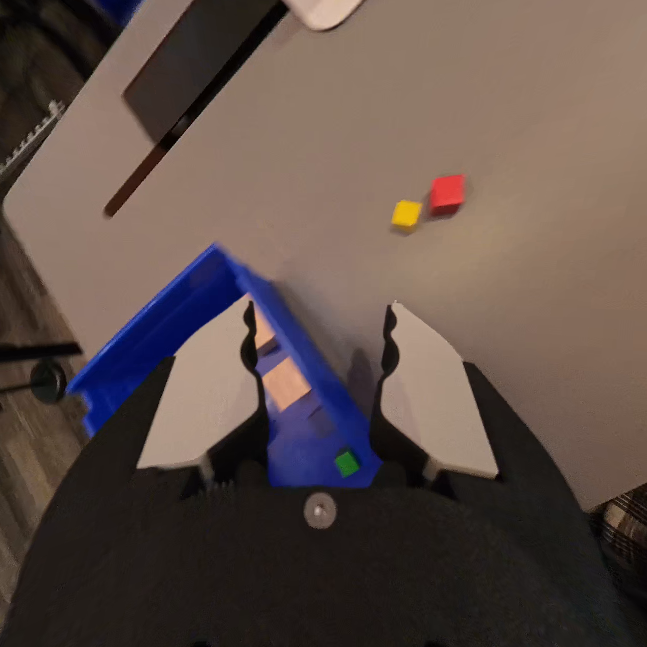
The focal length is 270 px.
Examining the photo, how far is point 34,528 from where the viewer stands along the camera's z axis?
157.7 cm

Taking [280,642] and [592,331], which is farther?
[592,331]

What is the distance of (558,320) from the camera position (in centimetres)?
24.3

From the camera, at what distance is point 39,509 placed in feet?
5.122

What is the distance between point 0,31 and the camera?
4.740 ft

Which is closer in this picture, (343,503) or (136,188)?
(343,503)

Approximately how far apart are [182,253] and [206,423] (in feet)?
1.106

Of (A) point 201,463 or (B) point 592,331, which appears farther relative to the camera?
(B) point 592,331

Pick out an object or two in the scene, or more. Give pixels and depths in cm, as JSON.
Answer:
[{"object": "small green block", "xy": [346, 464], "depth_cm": 27.3}, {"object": "larger red block", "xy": [448, 194], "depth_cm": 24.1}, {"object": "small yellow block", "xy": [406, 212], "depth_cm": 25.6}, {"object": "glossy blue plastic bin", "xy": [168, 325], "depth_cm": 27.1}]

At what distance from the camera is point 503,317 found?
0.255m

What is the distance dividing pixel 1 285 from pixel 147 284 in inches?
79.68

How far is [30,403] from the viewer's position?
1.551 meters

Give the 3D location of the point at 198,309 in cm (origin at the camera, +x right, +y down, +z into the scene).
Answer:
(-12.8, -1.4, 27.9)

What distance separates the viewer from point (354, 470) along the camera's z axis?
27.1cm

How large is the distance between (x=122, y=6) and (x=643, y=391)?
6.588 ft

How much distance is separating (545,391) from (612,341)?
0.067 metres

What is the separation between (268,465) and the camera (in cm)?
31.9

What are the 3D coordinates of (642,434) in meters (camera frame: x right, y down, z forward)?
(0.269, 0.094, 0.229)
